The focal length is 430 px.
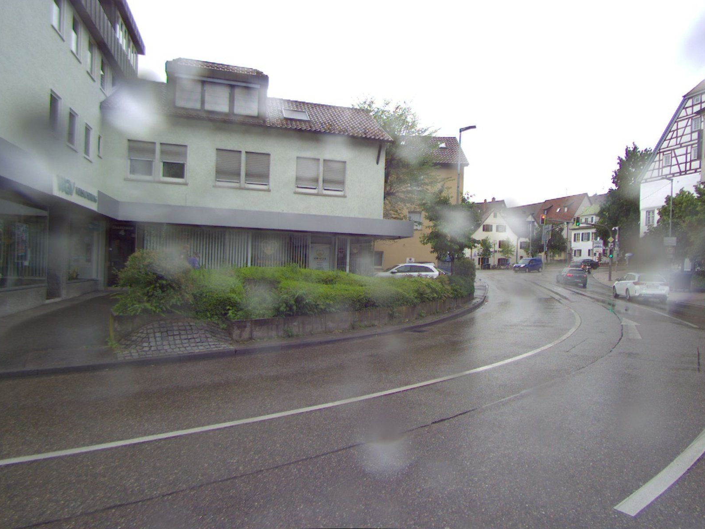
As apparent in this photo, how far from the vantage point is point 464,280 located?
62.6 ft

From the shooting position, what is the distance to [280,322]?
9529mm

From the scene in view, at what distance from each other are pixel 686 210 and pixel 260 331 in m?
41.7

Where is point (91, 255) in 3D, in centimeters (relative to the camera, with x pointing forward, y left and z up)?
(1637, 982, 33)

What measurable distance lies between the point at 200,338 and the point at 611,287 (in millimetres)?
25165

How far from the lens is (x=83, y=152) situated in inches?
589

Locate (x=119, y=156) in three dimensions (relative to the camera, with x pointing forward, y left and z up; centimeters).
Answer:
(1671, 893, 397)

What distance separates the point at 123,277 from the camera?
8571 mm

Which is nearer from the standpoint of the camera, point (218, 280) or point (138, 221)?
point (218, 280)

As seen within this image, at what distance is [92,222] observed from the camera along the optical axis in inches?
637

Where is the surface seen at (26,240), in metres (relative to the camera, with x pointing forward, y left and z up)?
(12.88, 9.67, 0.67)

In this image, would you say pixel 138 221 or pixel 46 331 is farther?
pixel 138 221

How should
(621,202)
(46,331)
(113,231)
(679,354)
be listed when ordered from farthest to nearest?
(621,202) → (113,231) → (46,331) → (679,354)

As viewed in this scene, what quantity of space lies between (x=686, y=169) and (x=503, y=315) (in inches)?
1752

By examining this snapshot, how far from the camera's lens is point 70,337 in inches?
322

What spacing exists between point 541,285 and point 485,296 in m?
10.8

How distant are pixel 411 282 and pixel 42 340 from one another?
9831 millimetres

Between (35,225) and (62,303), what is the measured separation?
2.79m

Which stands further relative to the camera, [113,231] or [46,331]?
[113,231]

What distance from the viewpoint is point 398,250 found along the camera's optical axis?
32311 millimetres

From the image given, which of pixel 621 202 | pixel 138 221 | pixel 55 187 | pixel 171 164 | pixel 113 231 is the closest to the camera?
pixel 55 187

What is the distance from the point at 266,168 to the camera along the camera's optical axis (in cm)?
1816

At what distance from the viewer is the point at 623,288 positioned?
2344 cm
